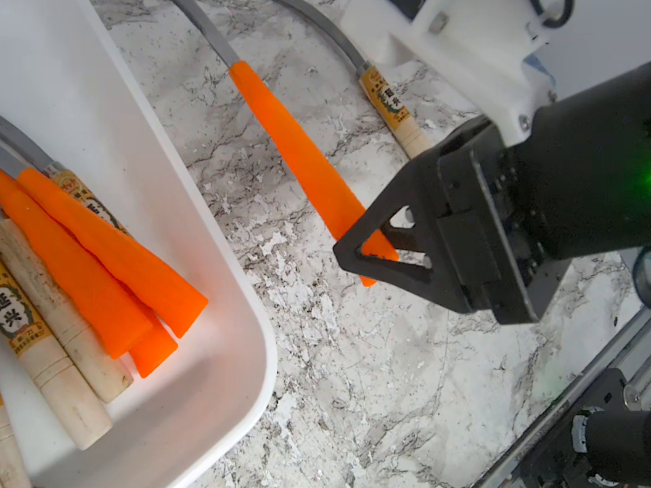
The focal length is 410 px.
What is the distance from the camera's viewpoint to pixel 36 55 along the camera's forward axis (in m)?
0.290

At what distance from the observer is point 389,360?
0.388m

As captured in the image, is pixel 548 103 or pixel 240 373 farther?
pixel 240 373

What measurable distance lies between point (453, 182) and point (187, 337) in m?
0.216

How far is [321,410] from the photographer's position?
336 mm

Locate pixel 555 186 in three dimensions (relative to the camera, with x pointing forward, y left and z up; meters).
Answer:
(0.155, -0.073, 0.017)

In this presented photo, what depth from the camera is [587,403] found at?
0.492 meters

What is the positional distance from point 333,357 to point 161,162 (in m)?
0.206

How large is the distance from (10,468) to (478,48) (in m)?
0.295

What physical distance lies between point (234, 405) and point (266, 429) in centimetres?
7.1

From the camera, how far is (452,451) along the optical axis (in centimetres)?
39.4

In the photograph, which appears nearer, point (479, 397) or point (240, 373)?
point (240, 373)

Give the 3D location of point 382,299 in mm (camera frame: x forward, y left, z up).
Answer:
(406, -50, -51)

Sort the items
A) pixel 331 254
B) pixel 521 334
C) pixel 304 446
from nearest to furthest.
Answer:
pixel 304 446 → pixel 331 254 → pixel 521 334

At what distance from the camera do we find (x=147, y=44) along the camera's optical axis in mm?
350

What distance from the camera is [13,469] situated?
0.195 metres

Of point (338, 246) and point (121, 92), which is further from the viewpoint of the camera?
point (121, 92)

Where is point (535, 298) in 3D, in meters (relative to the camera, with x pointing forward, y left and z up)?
(0.164, -0.072, -0.019)

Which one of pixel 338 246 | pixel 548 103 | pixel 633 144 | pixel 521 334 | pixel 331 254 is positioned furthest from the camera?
pixel 521 334

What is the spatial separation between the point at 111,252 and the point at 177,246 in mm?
51

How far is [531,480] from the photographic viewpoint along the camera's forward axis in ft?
1.366

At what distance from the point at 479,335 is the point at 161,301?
335mm

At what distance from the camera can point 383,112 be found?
47.0cm
